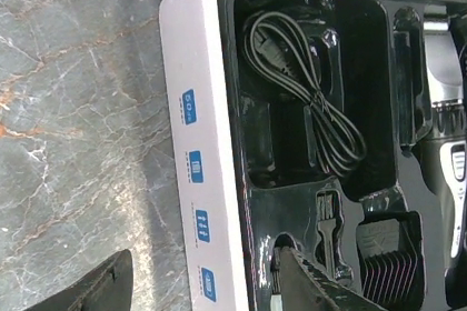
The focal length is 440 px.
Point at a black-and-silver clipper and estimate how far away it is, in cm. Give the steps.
Pixel: (443, 154)
Edges: (436, 20), (449, 284)
Size in the image = √((449 − 436)² + (284 − 20)²) = 264 px
True size ≈ 16.4 cm
Distance = focal length × true size / size in the image = 440 × 16.4 / 264 = 27.3 cm
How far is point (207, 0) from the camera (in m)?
0.179
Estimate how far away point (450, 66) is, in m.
0.265
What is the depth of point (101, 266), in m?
0.128
